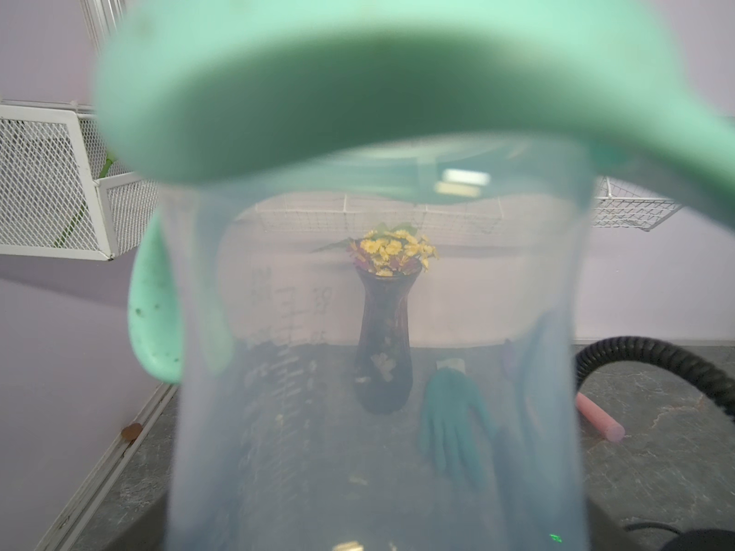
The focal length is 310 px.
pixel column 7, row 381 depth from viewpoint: 13 in
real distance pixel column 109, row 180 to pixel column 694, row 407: 32 in
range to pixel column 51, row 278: 15 in
